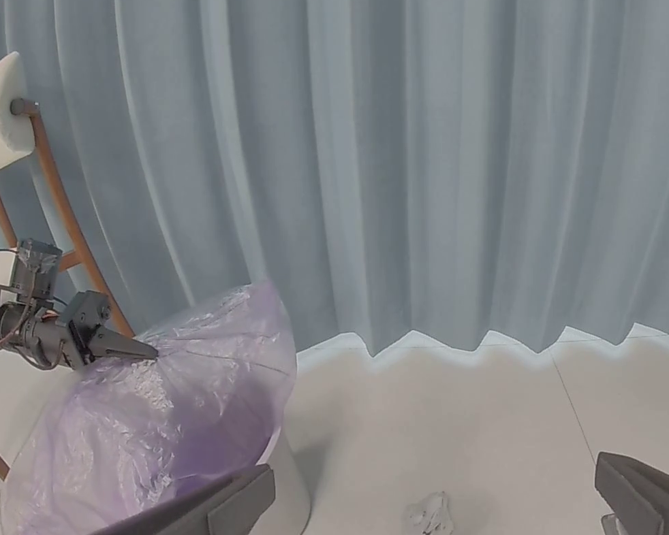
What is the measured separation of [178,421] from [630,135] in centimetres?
78.3

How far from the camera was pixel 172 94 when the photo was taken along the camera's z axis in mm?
651

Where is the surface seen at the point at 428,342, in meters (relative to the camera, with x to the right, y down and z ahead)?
(0.228, 0.185, 0.836)

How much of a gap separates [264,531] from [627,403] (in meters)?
0.731

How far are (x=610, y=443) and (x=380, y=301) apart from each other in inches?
21.79

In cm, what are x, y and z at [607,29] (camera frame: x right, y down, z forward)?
(39.5, -39.7, 38.4)

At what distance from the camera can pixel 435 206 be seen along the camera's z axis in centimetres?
63.9

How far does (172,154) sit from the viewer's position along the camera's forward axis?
27.39 inches

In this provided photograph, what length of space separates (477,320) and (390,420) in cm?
28.5

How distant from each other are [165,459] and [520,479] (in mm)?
539

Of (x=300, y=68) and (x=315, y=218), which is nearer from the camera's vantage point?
(x=300, y=68)

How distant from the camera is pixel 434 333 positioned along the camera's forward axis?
0.792 m

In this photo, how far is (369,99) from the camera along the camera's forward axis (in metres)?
0.554

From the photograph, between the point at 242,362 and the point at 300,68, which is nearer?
the point at 242,362

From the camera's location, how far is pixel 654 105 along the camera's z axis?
0.408 meters

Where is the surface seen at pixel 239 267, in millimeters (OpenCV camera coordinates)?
(-224, -1, 848)

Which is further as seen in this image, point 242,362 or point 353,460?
point 353,460

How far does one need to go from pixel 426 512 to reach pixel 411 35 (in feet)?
2.467

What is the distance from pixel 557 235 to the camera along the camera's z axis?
56.0 cm

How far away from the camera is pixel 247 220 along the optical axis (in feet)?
2.287

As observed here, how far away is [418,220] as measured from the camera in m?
0.667
